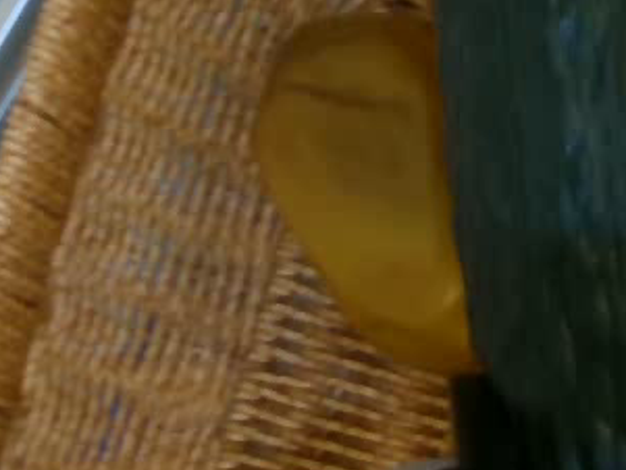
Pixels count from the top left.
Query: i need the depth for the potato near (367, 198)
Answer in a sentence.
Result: The potato near (367, 198) has a depth from the camera of 27.7 cm.
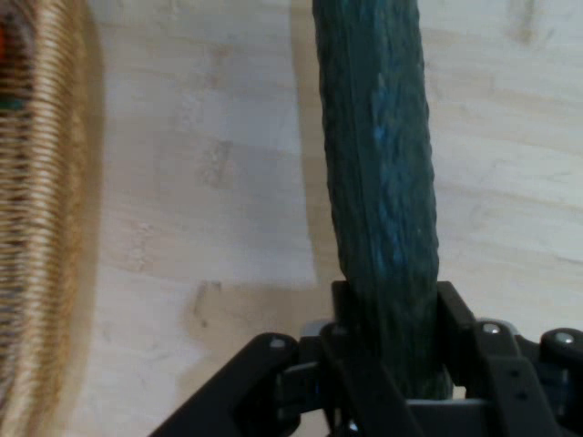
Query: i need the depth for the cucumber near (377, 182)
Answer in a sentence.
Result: The cucumber near (377, 182) has a depth from the camera of 15.5 cm.
